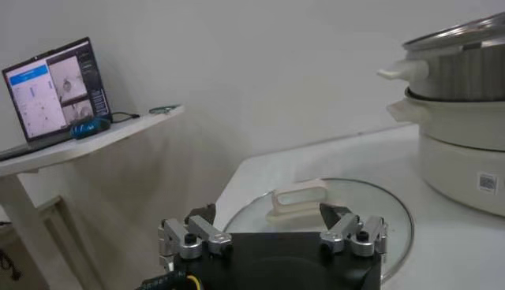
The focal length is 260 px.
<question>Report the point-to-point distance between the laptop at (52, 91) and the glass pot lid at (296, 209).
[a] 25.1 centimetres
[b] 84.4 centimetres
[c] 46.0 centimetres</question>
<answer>[b]</answer>
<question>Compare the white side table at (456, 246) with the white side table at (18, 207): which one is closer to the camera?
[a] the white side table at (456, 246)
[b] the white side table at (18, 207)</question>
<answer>[a]</answer>
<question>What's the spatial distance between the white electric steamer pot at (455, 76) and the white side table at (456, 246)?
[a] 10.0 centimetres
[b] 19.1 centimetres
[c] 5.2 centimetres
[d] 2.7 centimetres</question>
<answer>[b]</answer>
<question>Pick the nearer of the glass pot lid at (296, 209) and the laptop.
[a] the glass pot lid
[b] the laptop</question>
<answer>[a]</answer>
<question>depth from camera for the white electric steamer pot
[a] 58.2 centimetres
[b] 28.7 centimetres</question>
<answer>[b]</answer>
